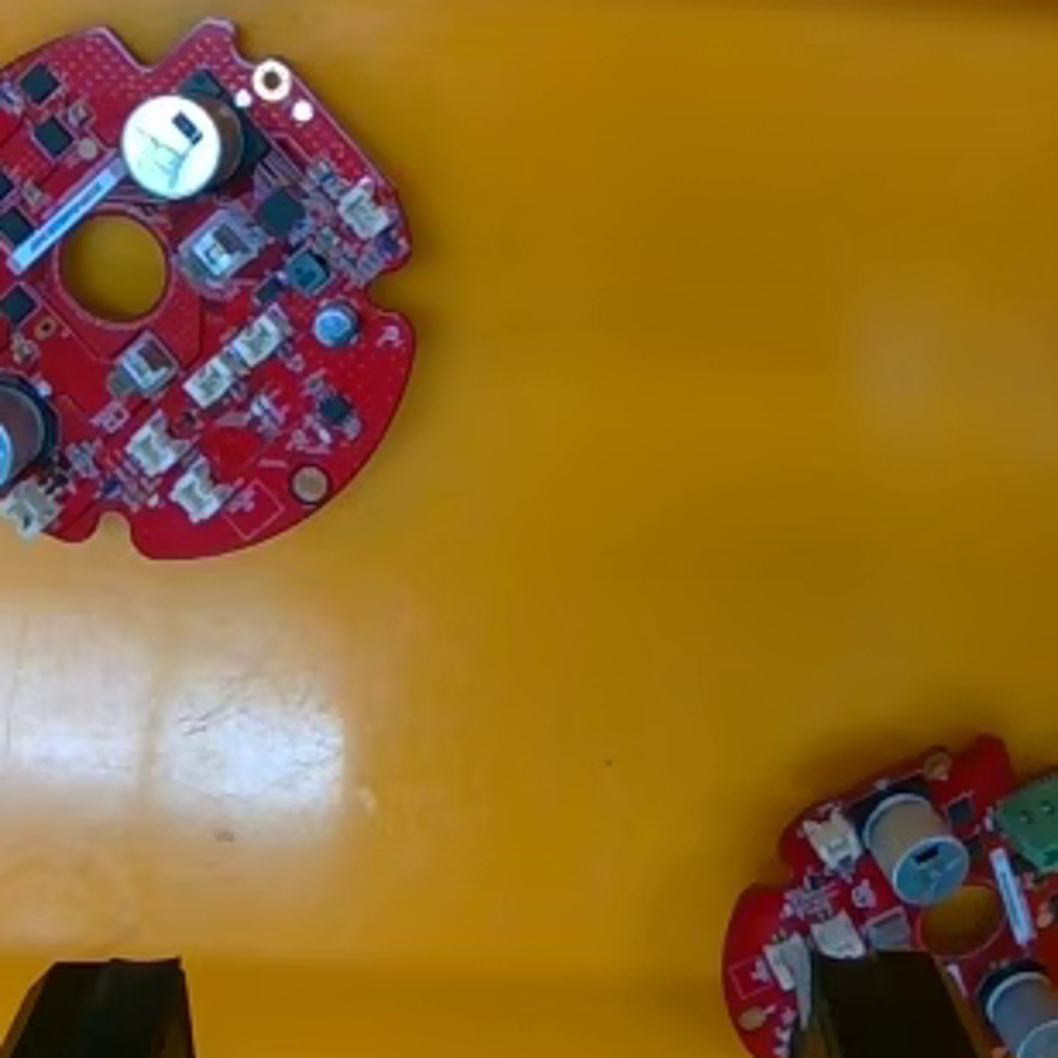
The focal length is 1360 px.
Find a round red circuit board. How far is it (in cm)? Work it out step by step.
Location: (262, 362)
Endpoints: (31, 393), (346, 138)
Apparent span = √((346 − 31)² + (393 − 138)²) = 405 px
True span ≈ 7.3 cm
Distance = focal length × true span / apparent span = 1360 × 7.3 / 405 = 24.5 cm
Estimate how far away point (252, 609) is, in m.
0.265
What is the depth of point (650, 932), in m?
0.298
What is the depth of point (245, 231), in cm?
22.8
